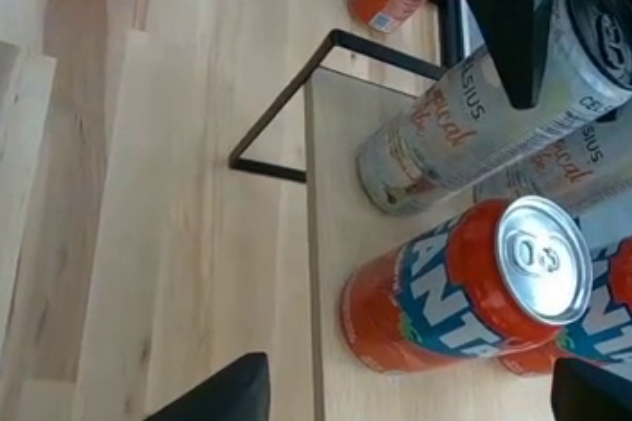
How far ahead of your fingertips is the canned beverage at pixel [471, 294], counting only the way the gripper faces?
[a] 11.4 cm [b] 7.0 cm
[a]
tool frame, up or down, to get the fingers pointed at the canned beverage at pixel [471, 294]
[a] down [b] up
[a]
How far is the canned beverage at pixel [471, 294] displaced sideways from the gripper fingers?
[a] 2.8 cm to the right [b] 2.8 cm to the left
[a]
